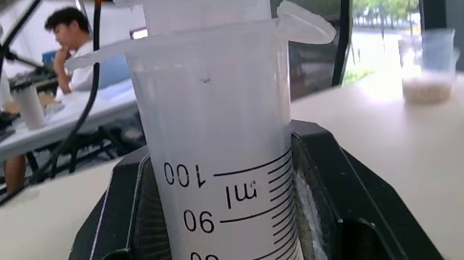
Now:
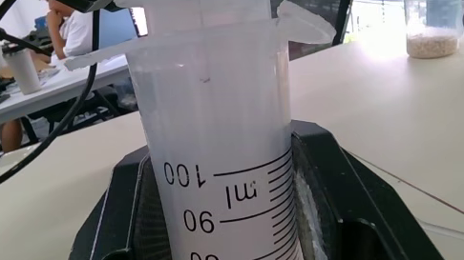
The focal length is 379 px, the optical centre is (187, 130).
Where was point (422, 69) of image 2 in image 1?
[418, 113]
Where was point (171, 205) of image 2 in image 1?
on the gripper
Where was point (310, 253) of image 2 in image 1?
on the gripper
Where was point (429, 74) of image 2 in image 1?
[425, 119]
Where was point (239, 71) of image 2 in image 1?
moved
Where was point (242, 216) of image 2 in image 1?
moved
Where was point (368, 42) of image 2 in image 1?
[366, 82]
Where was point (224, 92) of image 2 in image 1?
moved
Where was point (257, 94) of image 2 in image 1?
moved
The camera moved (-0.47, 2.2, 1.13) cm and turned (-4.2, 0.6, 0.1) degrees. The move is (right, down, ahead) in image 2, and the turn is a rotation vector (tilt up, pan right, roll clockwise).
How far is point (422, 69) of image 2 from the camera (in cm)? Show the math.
Same point in image 1: (418, 113)
Lens distortion: small
Without the rotation = (418, 113) rotated by (4.2, -0.6, -0.1) degrees = (414, 85)
Shift in y = 85 - 69 = 16 px
Pixels from centre = 85 - 130 = -45 px
Depth = (focal length * move down - pixels from centre * move ahead) / shift = (379 * 2.2 - (-45) * 1.13) / 16 = (833.8 - (-50.85)) / 16 = 884.65 / 16 = 55.3 cm
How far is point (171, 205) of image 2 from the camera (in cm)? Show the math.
Same point in image 1: it moves with the camera, so can't triangulate
Estimated depth: about 7.9 cm
